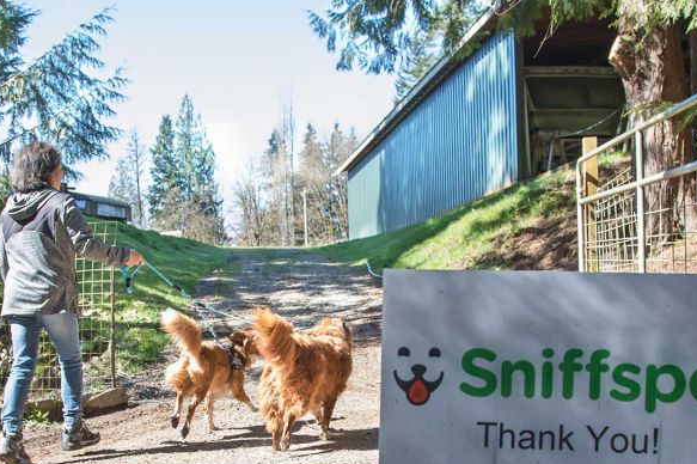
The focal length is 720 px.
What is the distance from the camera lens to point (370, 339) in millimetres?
10483

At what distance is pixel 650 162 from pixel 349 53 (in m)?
4.44

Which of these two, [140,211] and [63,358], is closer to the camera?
[63,358]

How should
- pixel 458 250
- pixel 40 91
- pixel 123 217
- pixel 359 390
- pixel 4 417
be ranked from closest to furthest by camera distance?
pixel 4 417, pixel 359 390, pixel 40 91, pixel 458 250, pixel 123 217

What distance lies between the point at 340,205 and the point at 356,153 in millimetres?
25625

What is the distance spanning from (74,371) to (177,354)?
448 centimetres

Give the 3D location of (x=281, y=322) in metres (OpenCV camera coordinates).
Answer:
(-0.47, 0.64, 5.12)

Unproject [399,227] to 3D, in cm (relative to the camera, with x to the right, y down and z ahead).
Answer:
(198, -16, 2754)

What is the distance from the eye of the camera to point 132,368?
354 inches

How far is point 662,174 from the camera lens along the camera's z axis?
477 centimetres

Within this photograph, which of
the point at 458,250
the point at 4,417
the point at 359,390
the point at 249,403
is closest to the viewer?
the point at 4,417

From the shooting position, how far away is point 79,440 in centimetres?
562

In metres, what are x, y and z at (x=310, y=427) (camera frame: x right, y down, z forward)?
(-0.34, 1.73, 6.32)

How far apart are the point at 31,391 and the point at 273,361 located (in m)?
3.86

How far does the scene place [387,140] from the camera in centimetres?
3071

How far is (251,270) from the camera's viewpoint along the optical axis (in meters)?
18.4

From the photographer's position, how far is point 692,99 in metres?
4.19

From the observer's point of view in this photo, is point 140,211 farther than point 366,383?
Yes

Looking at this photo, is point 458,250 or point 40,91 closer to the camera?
point 40,91

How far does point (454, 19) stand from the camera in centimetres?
1125

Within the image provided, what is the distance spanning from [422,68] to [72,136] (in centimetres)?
4203

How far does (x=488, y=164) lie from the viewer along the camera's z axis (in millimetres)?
18994

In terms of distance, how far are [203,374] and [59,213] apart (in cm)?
174
